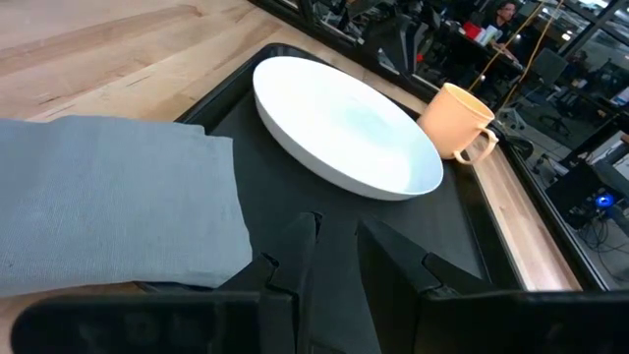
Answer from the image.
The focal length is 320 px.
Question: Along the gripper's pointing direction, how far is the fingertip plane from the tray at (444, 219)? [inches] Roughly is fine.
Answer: 9 inches

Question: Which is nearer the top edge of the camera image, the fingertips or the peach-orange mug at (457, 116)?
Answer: The peach-orange mug at (457, 116)

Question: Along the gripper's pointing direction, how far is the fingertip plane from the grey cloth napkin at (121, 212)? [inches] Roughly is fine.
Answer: 3 inches

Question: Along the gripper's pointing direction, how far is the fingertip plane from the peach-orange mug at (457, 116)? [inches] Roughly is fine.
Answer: 14 inches

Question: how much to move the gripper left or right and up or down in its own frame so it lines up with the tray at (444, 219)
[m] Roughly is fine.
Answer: Right 0.14 metres, down 0.12 metres

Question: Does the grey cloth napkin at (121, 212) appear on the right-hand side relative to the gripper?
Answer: Nope

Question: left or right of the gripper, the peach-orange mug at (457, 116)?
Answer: Right

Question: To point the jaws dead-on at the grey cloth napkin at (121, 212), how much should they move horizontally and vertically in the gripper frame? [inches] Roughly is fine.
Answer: Left 5 inches, down 1 inch

